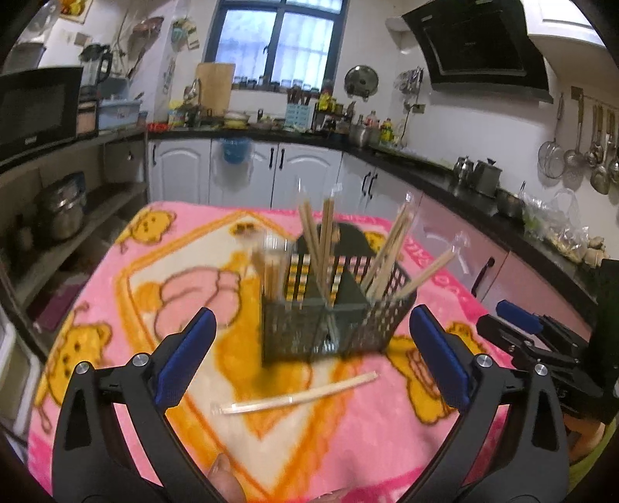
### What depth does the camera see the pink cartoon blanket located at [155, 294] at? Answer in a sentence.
The pink cartoon blanket located at [155, 294] is at a depth of 32.3 cm.

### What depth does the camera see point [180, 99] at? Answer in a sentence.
Point [180, 99] is at a depth of 145.9 cm.

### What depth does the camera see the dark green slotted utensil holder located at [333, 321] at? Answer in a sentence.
The dark green slotted utensil holder located at [333, 321] is at a depth of 25.2 cm.

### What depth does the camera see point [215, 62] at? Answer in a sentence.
Point [215, 62] is at a depth of 147.9 cm.

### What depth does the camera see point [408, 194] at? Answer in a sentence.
Point [408, 194] is at a depth of 79.2 cm.

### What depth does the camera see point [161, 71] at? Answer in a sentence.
Point [161, 71] is at a depth of 113.2 cm.

